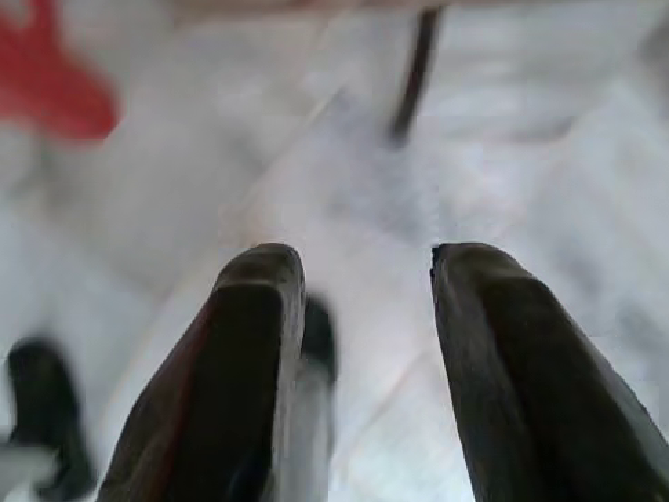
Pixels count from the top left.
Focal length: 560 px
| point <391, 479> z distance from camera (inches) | 26.1 |
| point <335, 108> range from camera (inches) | 25.8 |
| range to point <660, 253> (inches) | 25.7 |
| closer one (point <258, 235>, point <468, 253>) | point <468, 253> |
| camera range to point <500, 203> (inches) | 25.8 |
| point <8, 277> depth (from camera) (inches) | 26.6 |
